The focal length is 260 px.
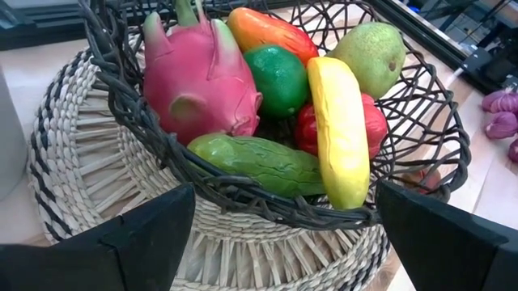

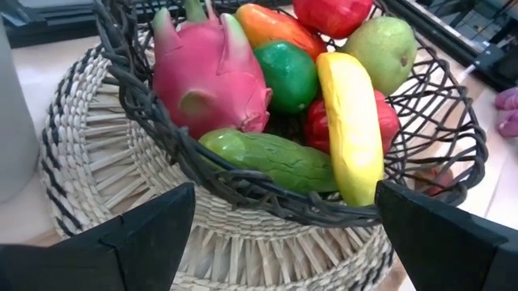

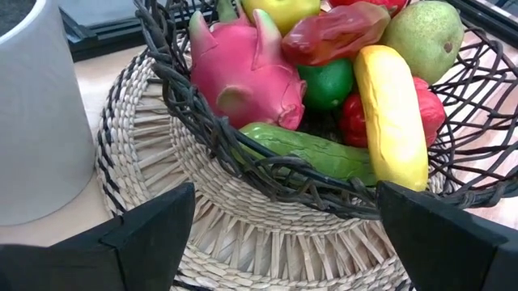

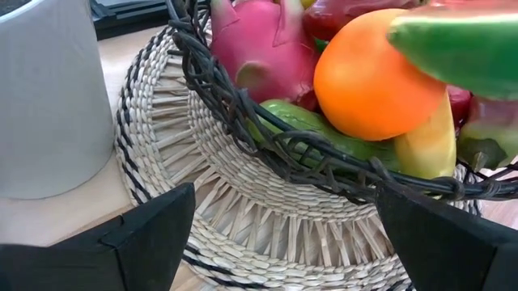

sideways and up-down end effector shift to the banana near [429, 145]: 92 millimetres to the right, 2 millimetres up
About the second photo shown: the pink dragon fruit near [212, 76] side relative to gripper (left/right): left
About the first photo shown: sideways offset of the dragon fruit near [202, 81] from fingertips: 50 millimetres to the left
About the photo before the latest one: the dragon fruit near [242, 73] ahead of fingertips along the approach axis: 91 millimetres
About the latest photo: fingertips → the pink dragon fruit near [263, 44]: 108 millimetres
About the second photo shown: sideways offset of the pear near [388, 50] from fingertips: 115 millimetres to the right
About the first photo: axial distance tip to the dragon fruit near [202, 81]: 85 millimetres
